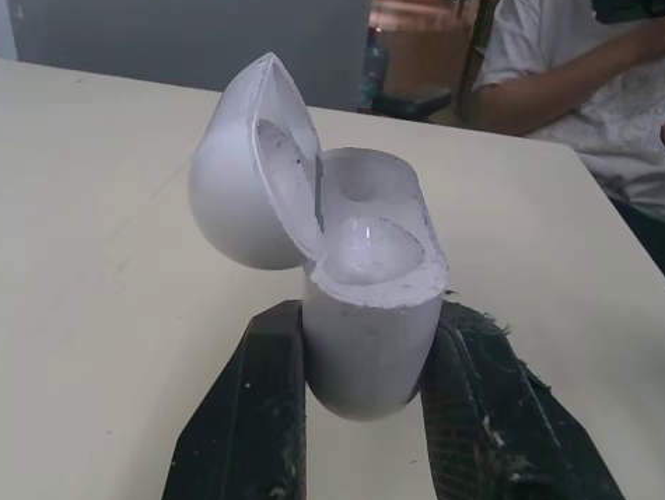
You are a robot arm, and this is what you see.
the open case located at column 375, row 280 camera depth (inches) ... 2.9
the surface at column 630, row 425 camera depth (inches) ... 10.8
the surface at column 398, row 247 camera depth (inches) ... 3.1
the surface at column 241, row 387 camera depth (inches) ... 2.7
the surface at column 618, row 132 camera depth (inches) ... 37.5
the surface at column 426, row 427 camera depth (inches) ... 3.2
